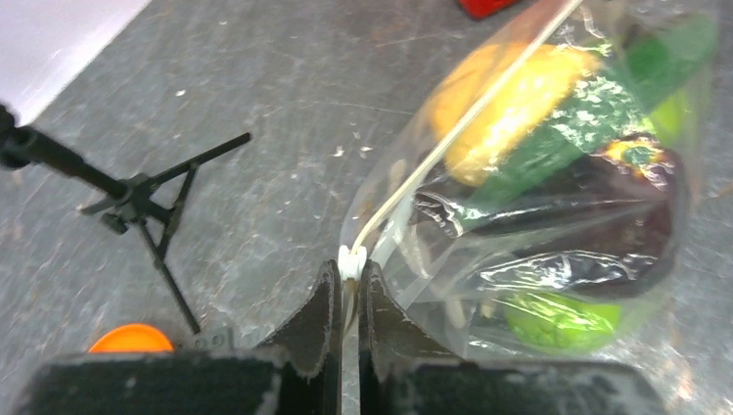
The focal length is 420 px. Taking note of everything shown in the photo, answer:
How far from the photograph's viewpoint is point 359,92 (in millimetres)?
406

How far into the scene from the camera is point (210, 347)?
1.081ft

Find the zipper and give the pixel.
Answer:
[443, 144]

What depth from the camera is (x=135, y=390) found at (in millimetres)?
31

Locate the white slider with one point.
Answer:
(351, 263)

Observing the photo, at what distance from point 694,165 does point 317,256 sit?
0.972 feet

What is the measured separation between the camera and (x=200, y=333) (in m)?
0.346

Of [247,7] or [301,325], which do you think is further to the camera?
[247,7]

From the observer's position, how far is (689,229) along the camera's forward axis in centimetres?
30.3

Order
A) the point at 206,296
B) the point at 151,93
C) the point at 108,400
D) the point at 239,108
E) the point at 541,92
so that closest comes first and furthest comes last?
1. the point at 108,400
2. the point at 541,92
3. the point at 206,296
4. the point at 239,108
5. the point at 151,93

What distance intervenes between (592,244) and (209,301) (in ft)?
0.964

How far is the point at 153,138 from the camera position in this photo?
1.436 ft

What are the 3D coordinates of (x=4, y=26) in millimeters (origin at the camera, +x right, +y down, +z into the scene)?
(-391, -195, 450)

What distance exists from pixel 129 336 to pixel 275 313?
0.117 meters

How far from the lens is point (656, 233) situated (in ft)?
0.612

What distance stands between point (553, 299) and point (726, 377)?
15.6 centimetres

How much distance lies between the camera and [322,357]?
7.2 centimetres

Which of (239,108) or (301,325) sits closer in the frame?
(301,325)

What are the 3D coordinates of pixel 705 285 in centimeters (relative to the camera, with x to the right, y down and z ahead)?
(22.9, 5.3, 28.8)
